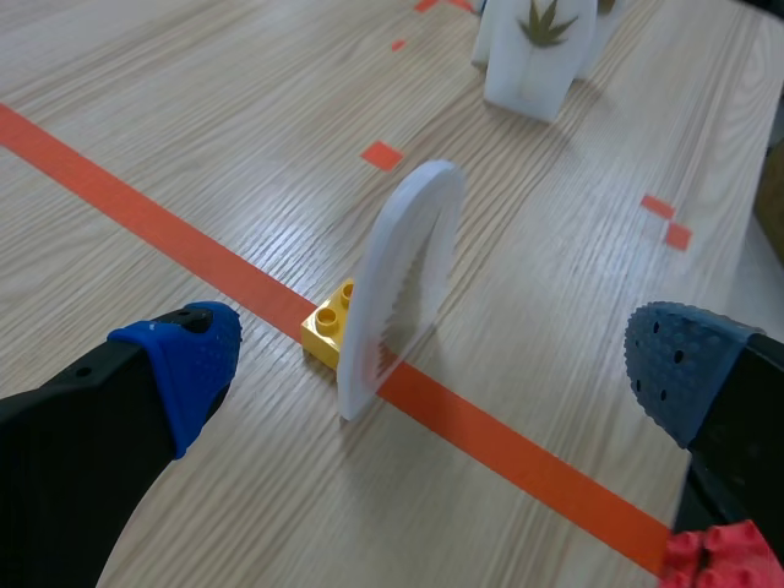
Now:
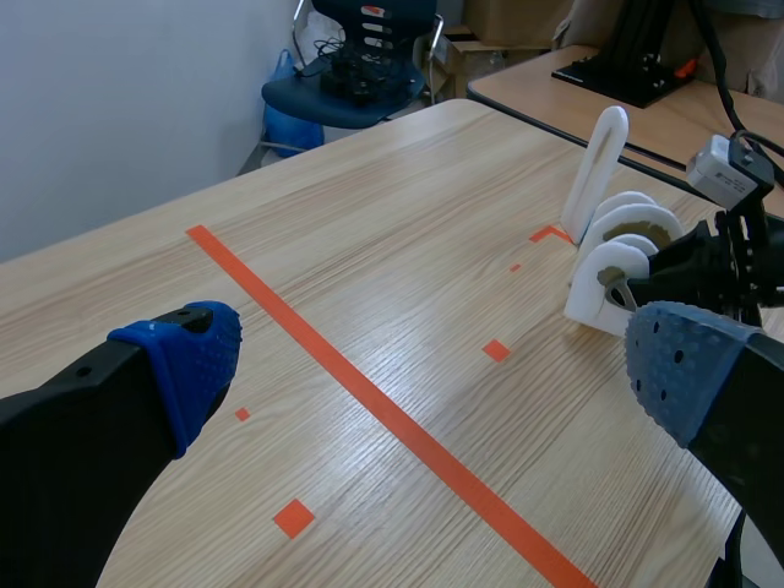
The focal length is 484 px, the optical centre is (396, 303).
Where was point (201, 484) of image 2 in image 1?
out of view
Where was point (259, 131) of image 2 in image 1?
out of view
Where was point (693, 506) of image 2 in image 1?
hidden
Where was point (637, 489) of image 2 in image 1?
[599, 316]
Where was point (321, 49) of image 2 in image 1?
out of view
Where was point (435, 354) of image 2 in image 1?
[288, 170]
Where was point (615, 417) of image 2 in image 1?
[557, 225]
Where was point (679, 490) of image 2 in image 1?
hidden
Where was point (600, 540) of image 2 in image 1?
[560, 396]
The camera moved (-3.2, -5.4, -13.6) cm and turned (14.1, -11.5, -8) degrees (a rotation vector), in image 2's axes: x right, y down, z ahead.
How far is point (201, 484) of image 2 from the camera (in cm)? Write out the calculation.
Same point in image 1: out of view, so can't triangulate
Depth ≈ 32.4 cm
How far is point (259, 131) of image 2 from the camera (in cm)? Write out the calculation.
Same point in image 1: out of view, so can't triangulate
Depth ≈ 179.7 cm
